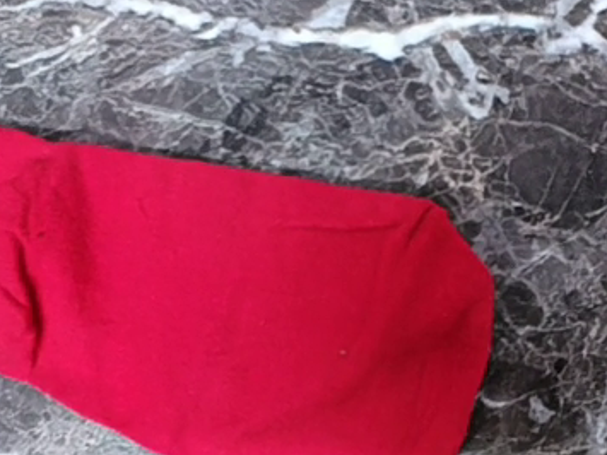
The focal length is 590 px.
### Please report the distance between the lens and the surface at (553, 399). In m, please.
0.120 m

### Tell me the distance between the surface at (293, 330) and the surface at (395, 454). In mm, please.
38 mm

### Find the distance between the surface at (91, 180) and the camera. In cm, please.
16.0 cm

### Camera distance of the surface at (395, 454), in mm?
127 mm

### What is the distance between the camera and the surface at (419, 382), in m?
0.126 m

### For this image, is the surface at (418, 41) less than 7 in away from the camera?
yes

